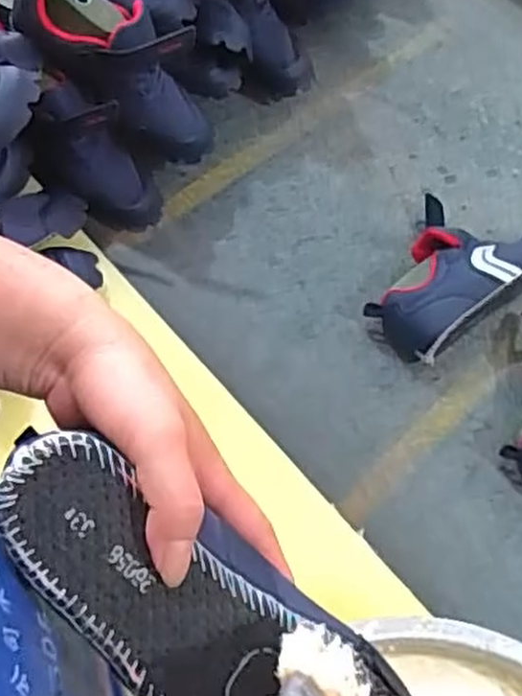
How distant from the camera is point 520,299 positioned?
0.792 m

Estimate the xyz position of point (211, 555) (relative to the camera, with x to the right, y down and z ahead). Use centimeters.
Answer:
(-2.2, 8.6, 31.6)

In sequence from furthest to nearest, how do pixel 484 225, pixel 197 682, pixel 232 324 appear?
pixel 484 225, pixel 232 324, pixel 197 682

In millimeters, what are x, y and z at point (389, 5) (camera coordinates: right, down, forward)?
(175, -475, 974)

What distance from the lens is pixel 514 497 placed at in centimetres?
69.7

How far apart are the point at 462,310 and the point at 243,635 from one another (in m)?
0.467

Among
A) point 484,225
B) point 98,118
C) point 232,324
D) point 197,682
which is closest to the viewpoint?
point 197,682

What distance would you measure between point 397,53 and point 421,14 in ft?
0.290

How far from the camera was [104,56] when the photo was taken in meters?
0.633

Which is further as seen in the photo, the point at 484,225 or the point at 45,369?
the point at 484,225

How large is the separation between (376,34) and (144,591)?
2.800 ft

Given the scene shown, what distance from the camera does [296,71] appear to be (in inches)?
32.62

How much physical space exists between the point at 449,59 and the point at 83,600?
33.98 inches

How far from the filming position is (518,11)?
1.013m

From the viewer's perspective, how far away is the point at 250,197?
81.2cm

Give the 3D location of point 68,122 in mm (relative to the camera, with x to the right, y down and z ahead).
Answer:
(-185, -217, 664)

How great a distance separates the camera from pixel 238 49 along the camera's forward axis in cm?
74.3

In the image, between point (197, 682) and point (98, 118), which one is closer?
point (197, 682)

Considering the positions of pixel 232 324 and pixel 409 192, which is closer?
pixel 232 324

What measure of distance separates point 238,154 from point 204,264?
16.3 centimetres

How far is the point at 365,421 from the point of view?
0.706 metres

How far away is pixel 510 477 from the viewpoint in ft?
2.316

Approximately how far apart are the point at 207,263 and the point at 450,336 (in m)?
0.258
